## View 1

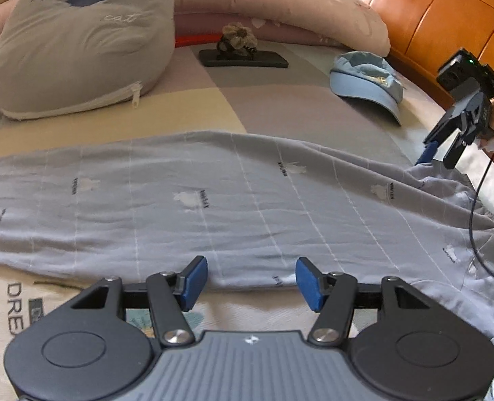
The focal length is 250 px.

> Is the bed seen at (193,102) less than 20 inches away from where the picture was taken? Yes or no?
yes
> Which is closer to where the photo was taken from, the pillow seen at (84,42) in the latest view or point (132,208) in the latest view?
point (132,208) in the latest view
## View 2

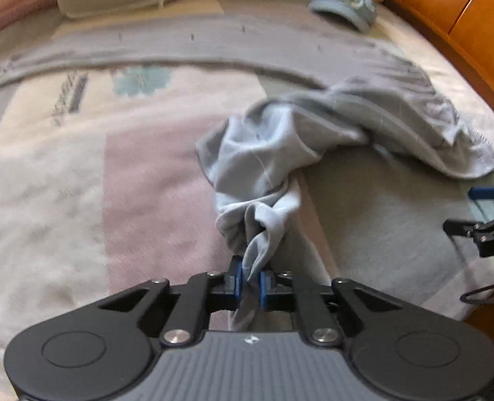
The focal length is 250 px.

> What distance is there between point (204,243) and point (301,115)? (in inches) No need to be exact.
5 inches
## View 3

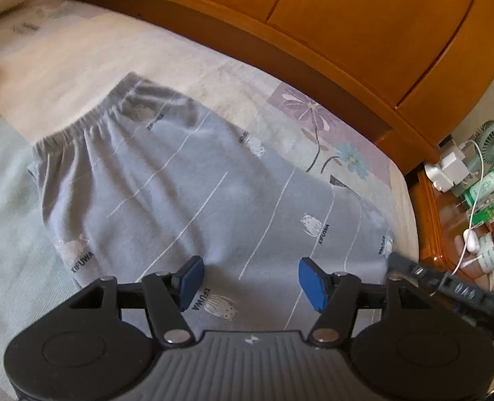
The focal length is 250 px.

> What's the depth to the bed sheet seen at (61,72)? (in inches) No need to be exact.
9 inches
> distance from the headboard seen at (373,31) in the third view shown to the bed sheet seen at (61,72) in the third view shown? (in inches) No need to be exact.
17 inches
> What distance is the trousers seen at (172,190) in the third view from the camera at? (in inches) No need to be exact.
7 inches
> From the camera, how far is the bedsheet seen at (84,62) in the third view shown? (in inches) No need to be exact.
9 inches
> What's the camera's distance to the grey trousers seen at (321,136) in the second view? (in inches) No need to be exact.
8 inches
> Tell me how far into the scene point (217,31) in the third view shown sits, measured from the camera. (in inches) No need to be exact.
14 inches
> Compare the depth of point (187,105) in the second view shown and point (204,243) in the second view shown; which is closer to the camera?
point (204,243) in the second view shown
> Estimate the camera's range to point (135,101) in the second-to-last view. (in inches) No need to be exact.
9 inches
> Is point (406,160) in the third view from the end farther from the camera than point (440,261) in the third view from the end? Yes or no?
yes
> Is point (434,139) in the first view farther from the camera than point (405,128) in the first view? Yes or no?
no
